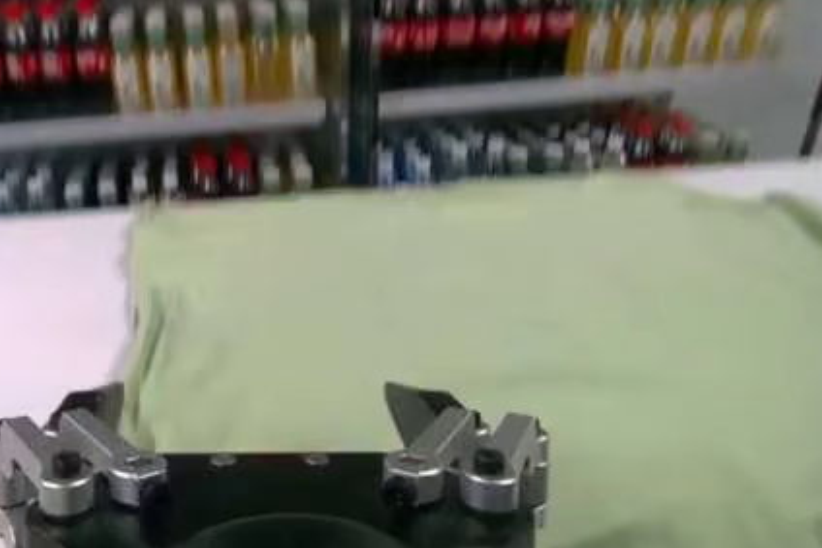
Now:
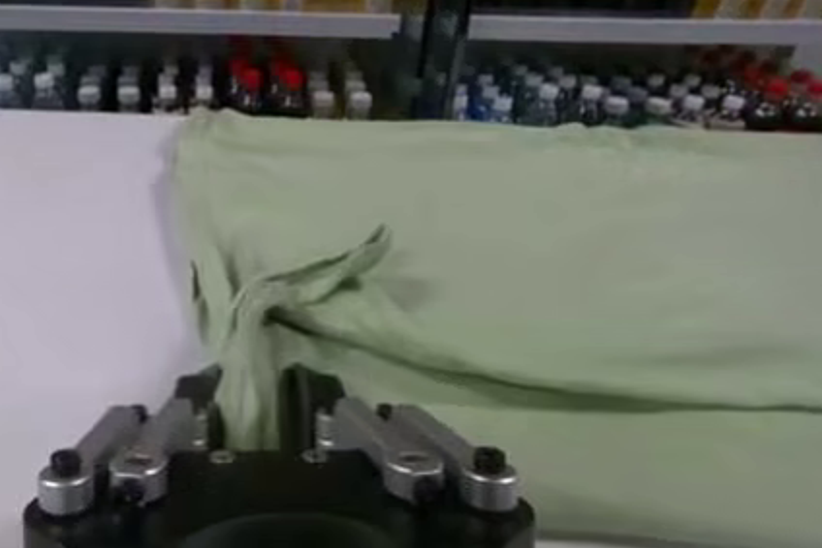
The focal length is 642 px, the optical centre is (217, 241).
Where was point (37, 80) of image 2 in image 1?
[29, 183]
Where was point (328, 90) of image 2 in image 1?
[275, 167]
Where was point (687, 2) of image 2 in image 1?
[558, 69]
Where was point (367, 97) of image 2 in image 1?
[308, 170]
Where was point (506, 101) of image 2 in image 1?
[426, 161]
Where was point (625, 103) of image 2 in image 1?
[525, 153]
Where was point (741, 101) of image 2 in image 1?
[618, 141]
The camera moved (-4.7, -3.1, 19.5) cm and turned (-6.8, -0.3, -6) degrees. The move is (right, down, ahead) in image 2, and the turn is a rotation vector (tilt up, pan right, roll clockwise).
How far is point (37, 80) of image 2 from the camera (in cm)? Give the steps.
Same point in image 1: (29, 183)
Lens distortion: small
Without the rotation = (29, 183) rotated by (6.8, 0.3, 6) degrees = (40, 86)
Shift in y = 86 - 80 = 6 px, too small to triangulate
Depth ~ 121.1 cm
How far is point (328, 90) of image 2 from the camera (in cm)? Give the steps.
Same point in image 1: (275, 167)
Lens distortion: small
Without the rotation = (275, 167) rotated by (6.8, 0.3, 6) degrees = (291, 95)
Shift in x = 291 - 328 = -37 px
Pixels from centre = 291 - 217 = 74 px
Depth = (focal length * move right - pixels from centre * move ahead) / shift = (642 * (-4.7) - 74 * 19.5) / (-37) = (-3017.4 - 1443) / (-37) = -4460.4 / (-37) = 120.6 cm
